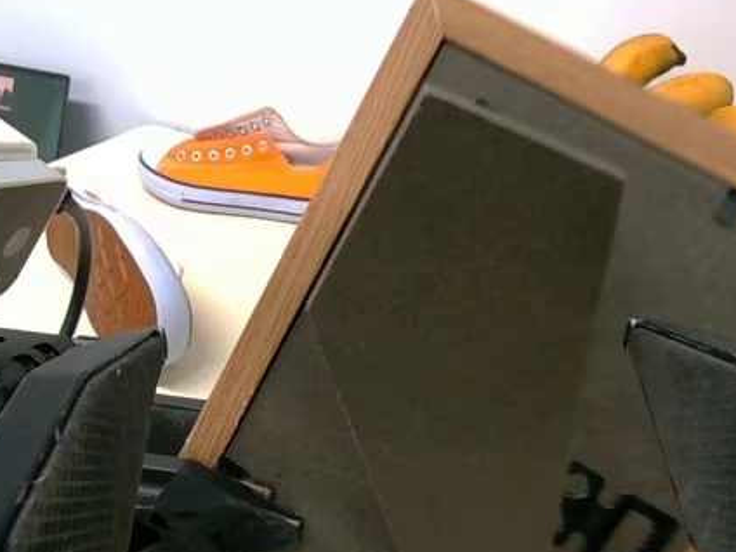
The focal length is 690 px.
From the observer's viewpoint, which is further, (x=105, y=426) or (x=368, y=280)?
(x=368, y=280)

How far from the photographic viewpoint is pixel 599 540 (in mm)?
171

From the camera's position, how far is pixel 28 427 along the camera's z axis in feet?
0.22

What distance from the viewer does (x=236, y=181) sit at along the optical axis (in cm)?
68.2

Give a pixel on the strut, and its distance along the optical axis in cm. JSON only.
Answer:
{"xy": [457, 339], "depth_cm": 16.0}

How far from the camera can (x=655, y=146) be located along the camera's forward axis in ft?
0.49

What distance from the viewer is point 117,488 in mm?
80

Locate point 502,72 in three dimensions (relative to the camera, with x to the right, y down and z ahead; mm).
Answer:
(29, -45, 152)

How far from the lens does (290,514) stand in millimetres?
179

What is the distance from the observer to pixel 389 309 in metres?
0.16

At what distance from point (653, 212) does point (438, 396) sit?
0.208ft

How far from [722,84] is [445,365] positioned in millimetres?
478

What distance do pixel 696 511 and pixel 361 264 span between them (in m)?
0.09

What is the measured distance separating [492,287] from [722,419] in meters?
0.08

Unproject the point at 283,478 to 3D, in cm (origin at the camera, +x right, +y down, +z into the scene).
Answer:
(-2.2, 5.3, 17.9)

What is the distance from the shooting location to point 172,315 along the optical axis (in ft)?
1.45

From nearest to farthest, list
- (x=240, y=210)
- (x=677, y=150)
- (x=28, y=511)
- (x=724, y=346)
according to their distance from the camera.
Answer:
(x=28, y=511), (x=724, y=346), (x=677, y=150), (x=240, y=210)

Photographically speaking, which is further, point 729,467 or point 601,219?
point 601,219
